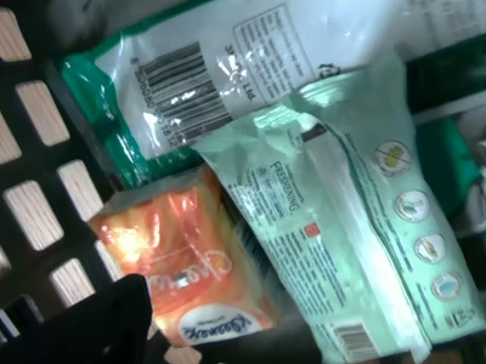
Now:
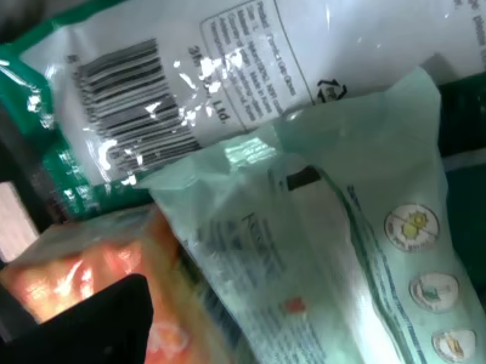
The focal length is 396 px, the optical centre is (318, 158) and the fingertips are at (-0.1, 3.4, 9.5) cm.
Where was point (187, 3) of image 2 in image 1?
[222, 14]
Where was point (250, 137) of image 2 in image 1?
[272, 108]
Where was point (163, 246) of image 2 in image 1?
[212, 191]
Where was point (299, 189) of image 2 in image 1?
[311, 141]
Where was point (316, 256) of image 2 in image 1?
[325, 189]
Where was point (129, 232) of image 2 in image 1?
[186, 182]
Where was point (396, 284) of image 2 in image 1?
[384, 204]
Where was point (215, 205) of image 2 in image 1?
[249, 159]
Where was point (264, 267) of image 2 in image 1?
[288, 200]
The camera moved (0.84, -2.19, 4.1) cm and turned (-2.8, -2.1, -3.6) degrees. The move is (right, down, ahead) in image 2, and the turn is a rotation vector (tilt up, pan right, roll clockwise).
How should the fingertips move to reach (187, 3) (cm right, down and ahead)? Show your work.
In image 1: (222, 14)
Lens distortion: small
Without the rotation = (222, 14) rotated by (2.8, 2.1, 3.6) degrees = (245, -12)
Disparity in x = 245 - 187 = 58 px
Pixels from centre = 245 - 318 = -73 px
Depth = (focal length · move right - pixels from centre · move ahead) / disparity = (396 · 0.84 - (-73) · 4.1) / 58 = (332.64 - (-299.3)) / 58 = 631.94 / 58 = 10.9 cm
Right of the camera = (x - centre x) · depth / focal length = (187 - 318) · 10.9 / 396 = -3.6 cm
Down from the camera = (y - centre y) · depth / focal length = (3 - 158) · 10.9 / 396 = -4.3 cm
Offset = (right, down, depth) - fingertips = (-3.6, -4.3, 10.9) - (-0.1, 3.4, 9.5) = (-3.5, -7.7, 1.4) cm
Would the fingertips close on that exact spot? no
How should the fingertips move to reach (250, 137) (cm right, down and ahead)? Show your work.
In image 1: (272, 108)
Lens distortion: small
Without the rotation = (272, 108) rotated by (2.8, 2.1, 3.6) degrees = (290, 86)
Disparity in y = 86 - 137 = -51 px
Pixels from centre = 86 - 158 = -72 px
Depth = (focal length · move down - pixels from centre · move ahead) / disparity = (396 · (-2.19) - (-72) · 4.1) / (-51) = (-867.24 - (-295.2)) / (-51) = -572.04 / (-51) = 11.2 cm
Right of the camera = (x - centre x) · depth / focal length = (250 - 318) · 11.2 / 396 = -1.9 cm
Down from the camera = (y - centre y) · depth / focal length = (137 - 158) · 11.2 / 396 = -0.6 cm
Offset = (right, down, depth) - fingertips = (-1.9, -0.6, 11.2) - (-0.1, 3.4, 9.5) = (-1.8, -4.0, 1.7) cm
Would the fingertips close on that exact spot? no
